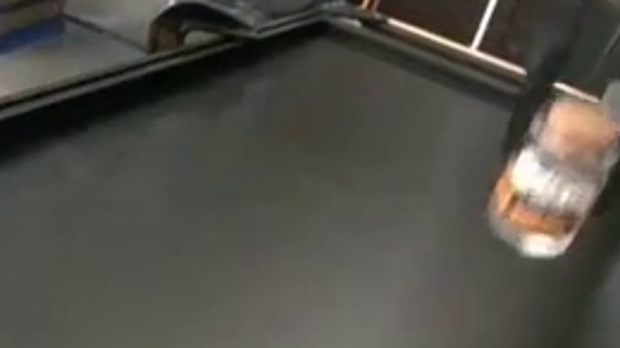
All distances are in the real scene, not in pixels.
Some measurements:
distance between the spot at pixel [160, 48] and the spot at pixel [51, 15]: 281.1 cm
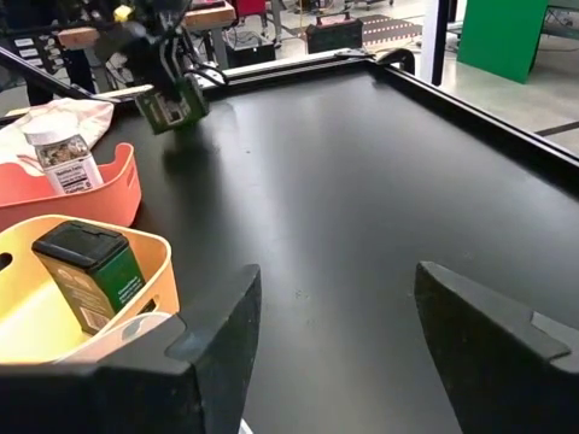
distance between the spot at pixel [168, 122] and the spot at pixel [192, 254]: 24.3 cm
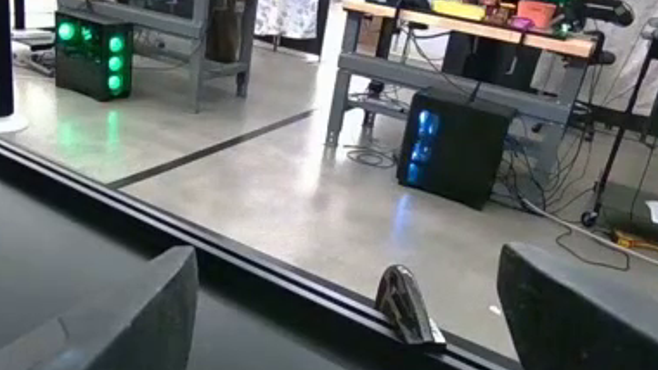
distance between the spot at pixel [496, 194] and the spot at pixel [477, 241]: 62.3 cm
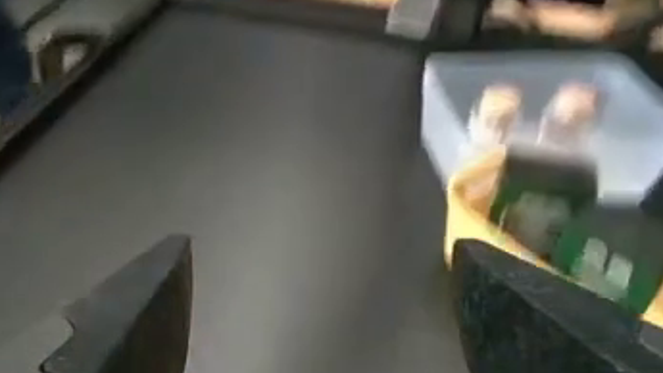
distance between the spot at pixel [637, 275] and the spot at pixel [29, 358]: 38.2 cm
